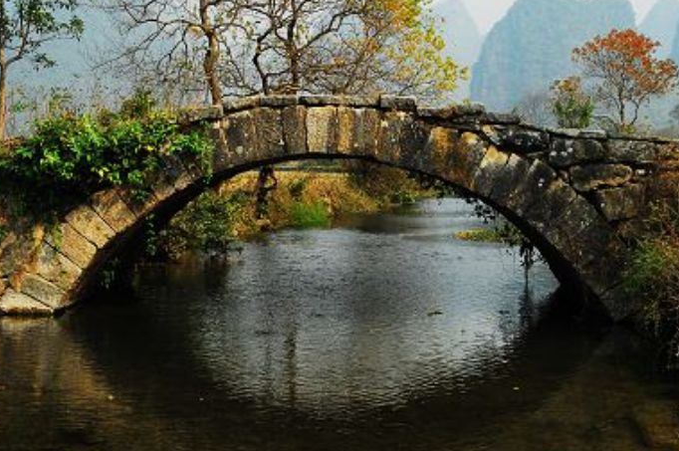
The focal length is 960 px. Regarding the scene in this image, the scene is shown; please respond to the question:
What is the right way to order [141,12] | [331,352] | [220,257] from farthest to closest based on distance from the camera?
[141,12] → [220,257] → [331,352]

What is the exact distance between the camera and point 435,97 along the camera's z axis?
24.0 m

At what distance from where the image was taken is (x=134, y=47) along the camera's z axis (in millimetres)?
23096

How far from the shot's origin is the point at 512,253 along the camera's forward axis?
20103 millimetres

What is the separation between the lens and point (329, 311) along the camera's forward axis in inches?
525

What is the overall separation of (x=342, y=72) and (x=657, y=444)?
16.9 meters

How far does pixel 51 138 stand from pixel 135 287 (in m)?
4.15

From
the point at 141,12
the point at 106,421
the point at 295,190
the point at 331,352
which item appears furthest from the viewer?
the point at 295,190

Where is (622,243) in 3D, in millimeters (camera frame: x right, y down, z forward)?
(3327, 203, 11573)

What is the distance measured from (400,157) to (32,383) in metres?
5.07

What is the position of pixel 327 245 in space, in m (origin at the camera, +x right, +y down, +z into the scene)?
(-0.28, 0.44, 21.56)

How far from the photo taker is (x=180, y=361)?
1022 cm

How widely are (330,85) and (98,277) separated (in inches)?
440

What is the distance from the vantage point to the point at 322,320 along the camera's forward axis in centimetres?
1267

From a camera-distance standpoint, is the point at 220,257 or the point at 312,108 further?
the point at 220,257

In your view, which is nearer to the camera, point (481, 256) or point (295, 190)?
point (481, 256)

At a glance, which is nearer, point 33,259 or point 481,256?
point 33,259

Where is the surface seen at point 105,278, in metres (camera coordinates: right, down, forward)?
(-3.46, 0.78, 14.04)

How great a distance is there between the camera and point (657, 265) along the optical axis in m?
10.0

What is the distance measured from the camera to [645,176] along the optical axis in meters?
11.5

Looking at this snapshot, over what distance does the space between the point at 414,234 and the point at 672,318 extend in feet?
48.3

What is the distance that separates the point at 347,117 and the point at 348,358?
2.99 meters

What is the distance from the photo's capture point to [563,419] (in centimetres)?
829
